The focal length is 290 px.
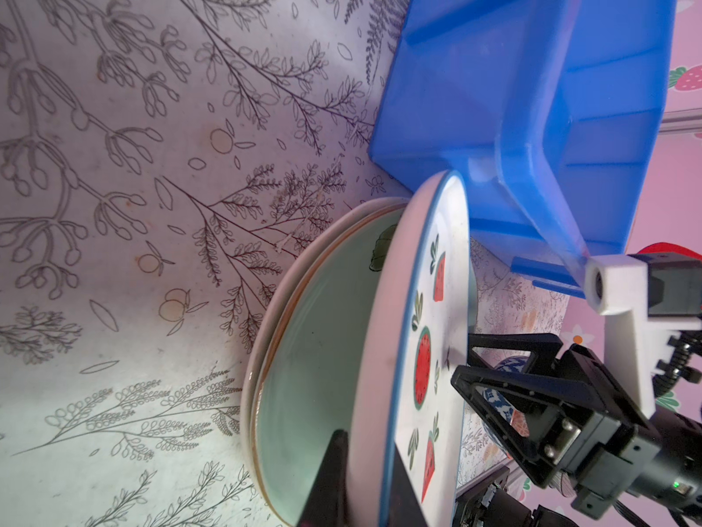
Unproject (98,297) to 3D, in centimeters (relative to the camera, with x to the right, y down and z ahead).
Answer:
(-9.2, 1.2, 11.1)

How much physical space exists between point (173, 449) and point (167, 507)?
2.8 cm

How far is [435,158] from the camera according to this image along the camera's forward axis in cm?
14.2

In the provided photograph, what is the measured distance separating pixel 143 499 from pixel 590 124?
1.837ft

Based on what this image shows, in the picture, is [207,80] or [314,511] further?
[207,80]

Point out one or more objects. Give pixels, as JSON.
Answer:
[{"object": "pale green plate", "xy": [314, 341]}]

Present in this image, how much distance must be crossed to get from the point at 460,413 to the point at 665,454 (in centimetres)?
12.2

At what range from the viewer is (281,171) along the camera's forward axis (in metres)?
0.149

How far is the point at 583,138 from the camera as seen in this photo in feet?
1.282

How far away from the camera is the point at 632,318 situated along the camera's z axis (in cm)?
16.8

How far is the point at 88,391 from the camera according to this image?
0.113 m

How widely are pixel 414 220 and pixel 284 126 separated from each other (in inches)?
3.61

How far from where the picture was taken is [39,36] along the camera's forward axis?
0.094 metres

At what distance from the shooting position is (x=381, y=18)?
0.172 meters

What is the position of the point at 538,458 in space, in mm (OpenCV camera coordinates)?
(119, 115, 177)

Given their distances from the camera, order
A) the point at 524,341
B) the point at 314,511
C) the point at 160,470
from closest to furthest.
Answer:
the point at 314,511 < the point at 160,470 < the point at 524,341

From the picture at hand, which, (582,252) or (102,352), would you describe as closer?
(102,352)

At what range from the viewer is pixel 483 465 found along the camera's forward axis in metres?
0.441
